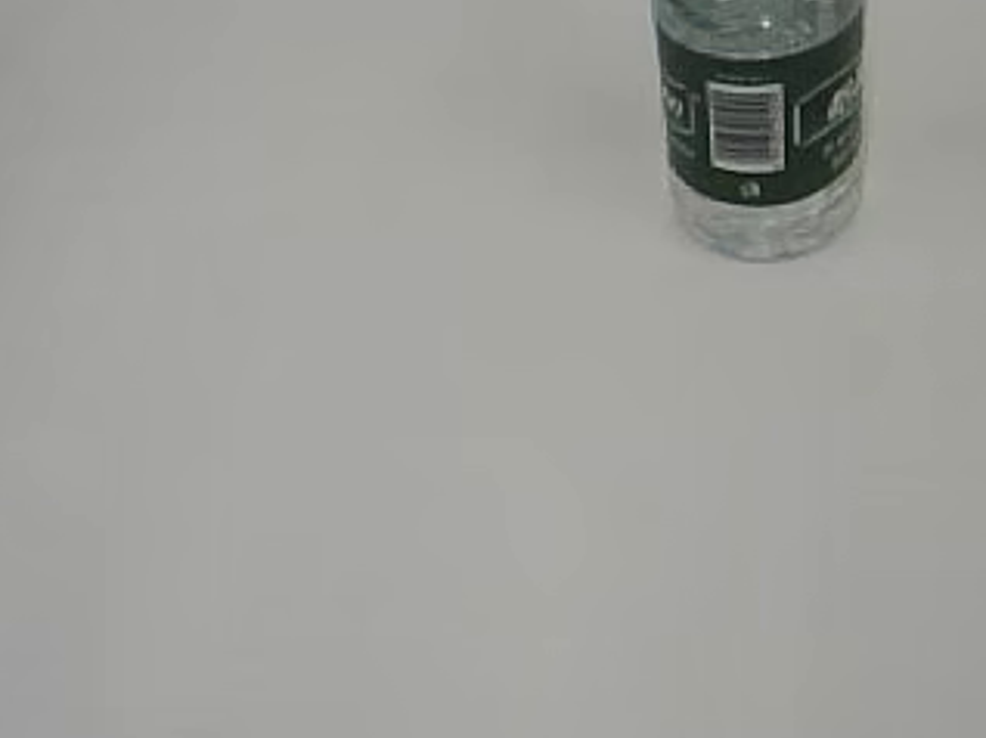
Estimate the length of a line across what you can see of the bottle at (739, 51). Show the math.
Actual size ~ 5.5 cm
Edges: (661, 51), (860, 51)
Size in the image = 860 - 661 = 199 px
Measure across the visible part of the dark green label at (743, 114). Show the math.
Actual size ~ 5.6 cm
Edges: (667, 121), (859, 106)
Size in the image = sqrt((859 - 667)**2 + (121 - 106)**2) = 193 px
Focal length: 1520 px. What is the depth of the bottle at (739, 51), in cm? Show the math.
Depth = focal length * actual size / size in the image = 1520 * 5.5 / 199 = 42.0 cm
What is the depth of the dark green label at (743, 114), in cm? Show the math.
Depth = focal length * actual size / size in the image = 1520 * 5.6 / 193 = 44.1 cm
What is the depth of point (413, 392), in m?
0.450
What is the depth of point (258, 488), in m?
0.431
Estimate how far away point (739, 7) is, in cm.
40.7
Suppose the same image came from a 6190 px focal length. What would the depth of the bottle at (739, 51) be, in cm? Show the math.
Depth = focal length * actual size / size in the image = 6190 * 5.5 / 199 = 171.1 cm
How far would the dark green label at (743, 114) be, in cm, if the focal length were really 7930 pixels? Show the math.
Depth = focal length * actual size / size in the image = 7930 * 5.6 / 193 = 230.1 cm
